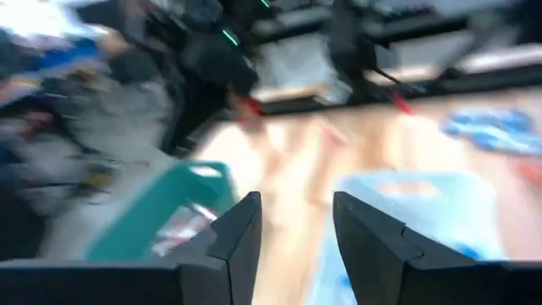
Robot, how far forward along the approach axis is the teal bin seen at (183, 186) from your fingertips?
It's 32.8 centimeters.
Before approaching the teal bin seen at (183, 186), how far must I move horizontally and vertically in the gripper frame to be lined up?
Move the gripper 16.6 centimeters left and 15.7 centimeters down.
